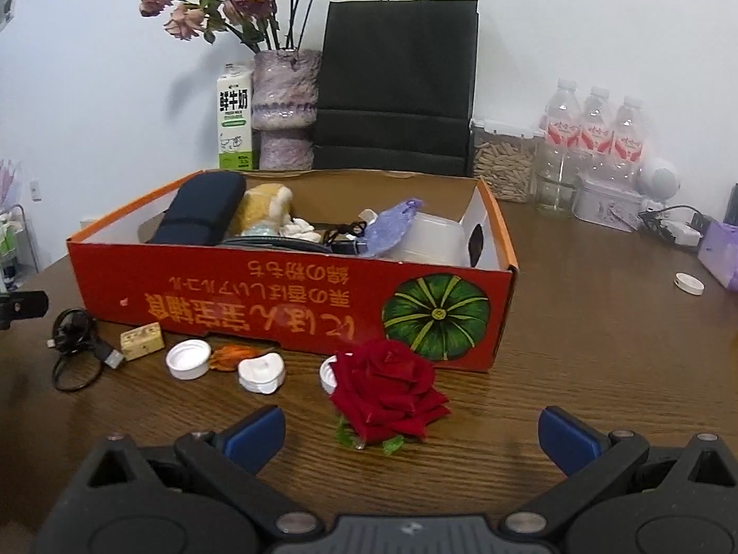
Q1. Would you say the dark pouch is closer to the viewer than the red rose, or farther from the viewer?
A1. Farther

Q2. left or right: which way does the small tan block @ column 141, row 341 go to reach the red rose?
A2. Right

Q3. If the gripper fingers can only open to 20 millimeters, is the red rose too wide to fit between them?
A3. Yes

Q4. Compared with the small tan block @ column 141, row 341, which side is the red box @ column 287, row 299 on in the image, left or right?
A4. Right

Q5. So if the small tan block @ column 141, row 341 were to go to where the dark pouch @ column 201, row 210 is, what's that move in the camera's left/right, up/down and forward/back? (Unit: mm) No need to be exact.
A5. 5 millimeters right / 106 millimeters up / 68 millimeters forward

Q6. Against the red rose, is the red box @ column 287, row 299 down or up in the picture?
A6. Up

